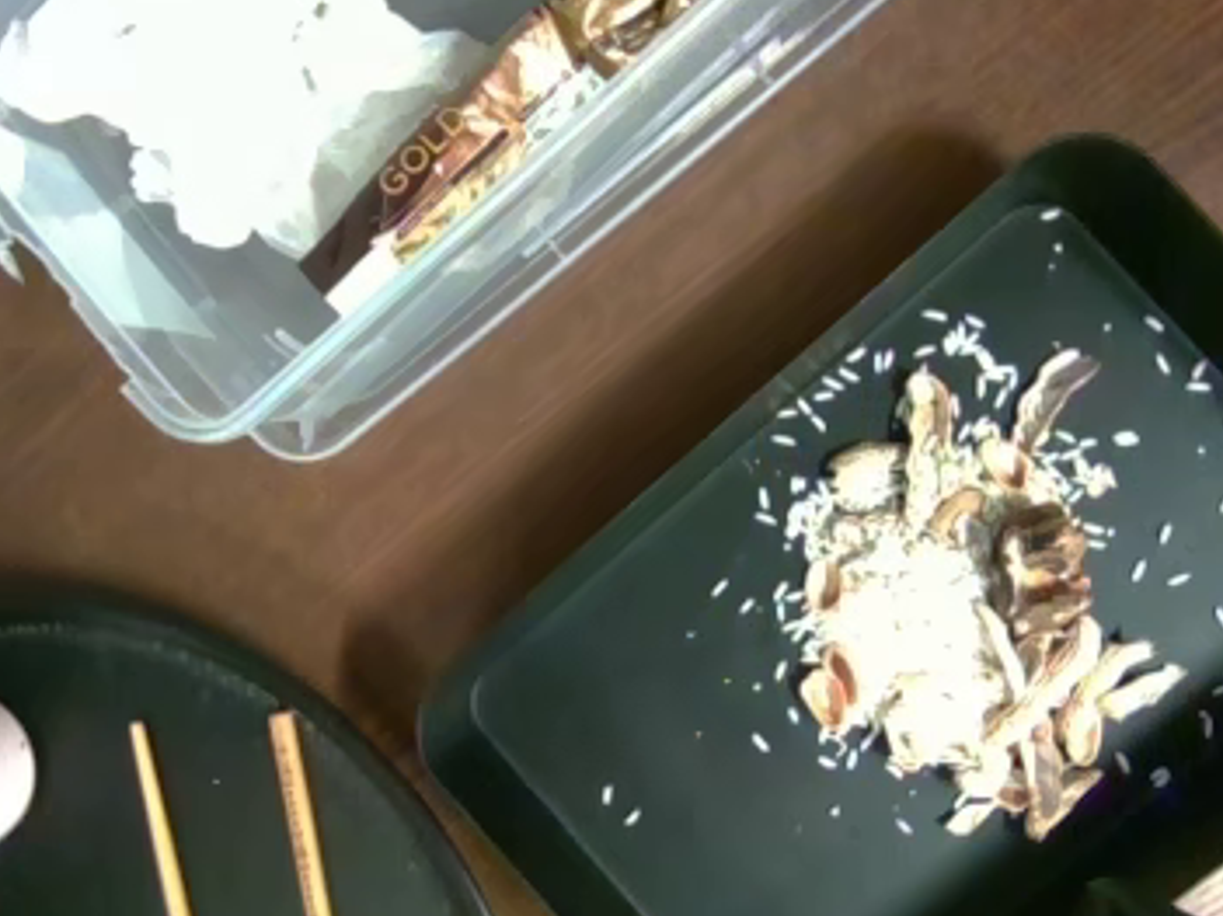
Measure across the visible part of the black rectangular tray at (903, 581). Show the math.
Actual size: about 19.2 cm
Edges: (749, 404), (1172, 890)
Apparent size = sqrt((1172 - 749)^2 + (890 - 404)^2) = 644 px
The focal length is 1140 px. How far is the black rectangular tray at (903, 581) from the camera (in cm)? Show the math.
Distance = focal length * actual size / apparent size = 1140 * 19.2 / 644 = 34.0 cm
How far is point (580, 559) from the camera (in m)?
0.360
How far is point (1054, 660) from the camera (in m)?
0.352
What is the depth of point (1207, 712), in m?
0.348
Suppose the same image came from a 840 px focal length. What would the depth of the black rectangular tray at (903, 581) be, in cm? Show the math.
Distance = focal length * actual size / apparent size = 840 * 19.2 / 644 = 25.0 cm
